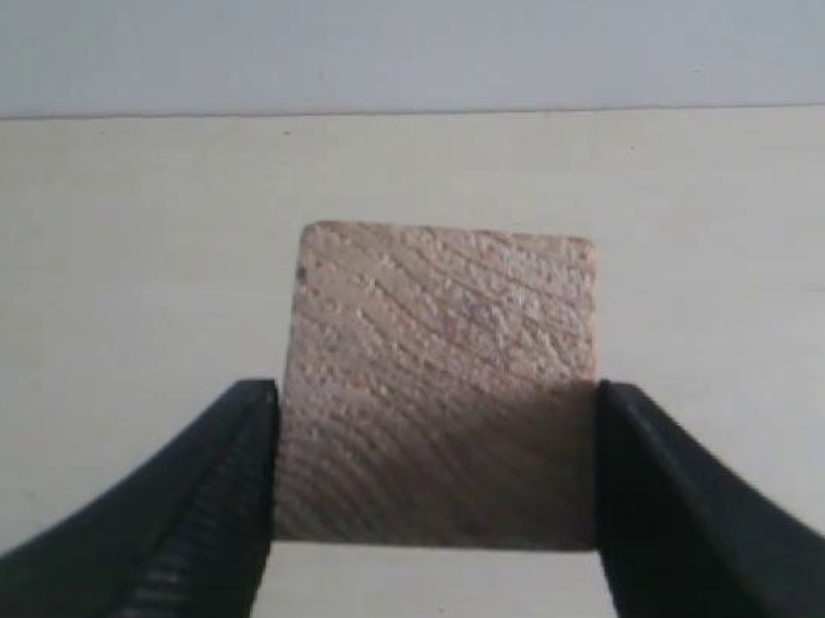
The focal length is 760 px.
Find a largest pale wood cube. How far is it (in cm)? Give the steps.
Location: (440, 378)
Edge pixels: (432, 544), (445, 228)
Apparent size = sqrt((445 - 432)**2 + (544 - 228)**2) = 316 px
Actual size ~ 4.4 cm
Depth = focal length * actual size / apparent size = 760 * 4.4 / 316 = 10.6 cm
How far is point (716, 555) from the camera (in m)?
0.07
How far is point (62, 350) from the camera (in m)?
0.43
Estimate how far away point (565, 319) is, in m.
0.11
